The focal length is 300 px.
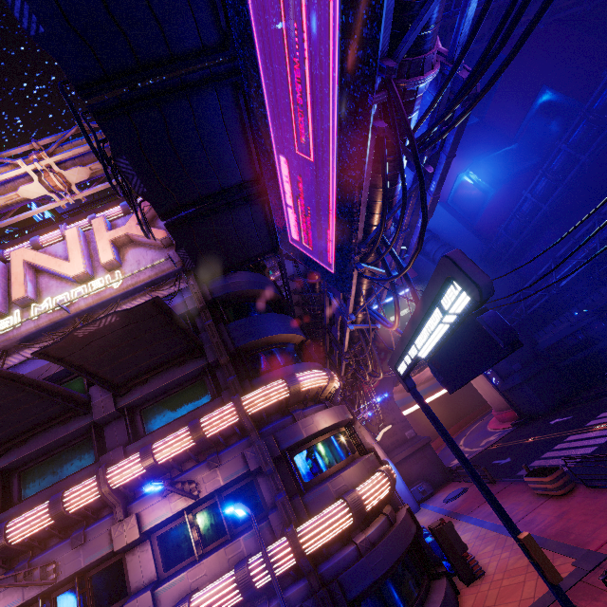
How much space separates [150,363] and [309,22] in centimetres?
1242

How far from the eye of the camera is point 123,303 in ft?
48.7

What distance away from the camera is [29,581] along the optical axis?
30.1 feet

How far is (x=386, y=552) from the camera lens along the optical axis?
10133 millimetres

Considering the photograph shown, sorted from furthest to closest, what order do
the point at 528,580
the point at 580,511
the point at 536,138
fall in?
the point at 536,138 → the point at 580,511 → the point at 528,580

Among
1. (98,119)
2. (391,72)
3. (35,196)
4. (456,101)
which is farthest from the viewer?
(35,196)

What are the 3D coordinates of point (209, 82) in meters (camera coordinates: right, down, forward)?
(-2.64, -6.17, 8.49)

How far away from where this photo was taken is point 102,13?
6.84 meters

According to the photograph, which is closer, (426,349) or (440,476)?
(426,349)

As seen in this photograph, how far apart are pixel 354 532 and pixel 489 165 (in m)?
40.9

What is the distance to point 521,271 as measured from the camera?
116 ft

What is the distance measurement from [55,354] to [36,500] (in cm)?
601

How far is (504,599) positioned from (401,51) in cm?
1512

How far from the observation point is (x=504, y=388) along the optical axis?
3503 cm

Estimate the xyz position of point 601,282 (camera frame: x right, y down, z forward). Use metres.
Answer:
(25.63, -1.83, 26.08)

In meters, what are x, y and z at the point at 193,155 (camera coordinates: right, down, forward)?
(-3.70, -4.97, 10.16)

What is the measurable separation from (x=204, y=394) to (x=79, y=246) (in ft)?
31.9

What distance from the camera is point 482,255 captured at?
3753 cm

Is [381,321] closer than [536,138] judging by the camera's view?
Yes

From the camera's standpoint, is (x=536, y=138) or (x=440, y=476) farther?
(x=536, y=138)

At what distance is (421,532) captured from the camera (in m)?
12.5

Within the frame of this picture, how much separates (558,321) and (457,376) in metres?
32.9

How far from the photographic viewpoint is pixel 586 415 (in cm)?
2308
